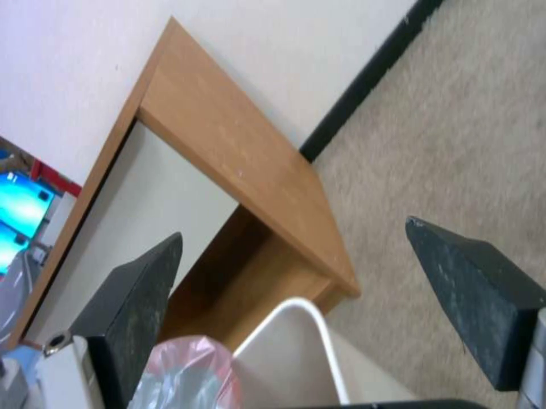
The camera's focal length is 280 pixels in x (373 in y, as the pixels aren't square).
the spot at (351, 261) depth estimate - 0.572m
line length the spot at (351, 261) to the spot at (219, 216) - 0.305m
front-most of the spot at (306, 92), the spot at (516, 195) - The spot at (516, 195)
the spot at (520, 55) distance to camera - 0.481m
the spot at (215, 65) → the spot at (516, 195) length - 0.561m
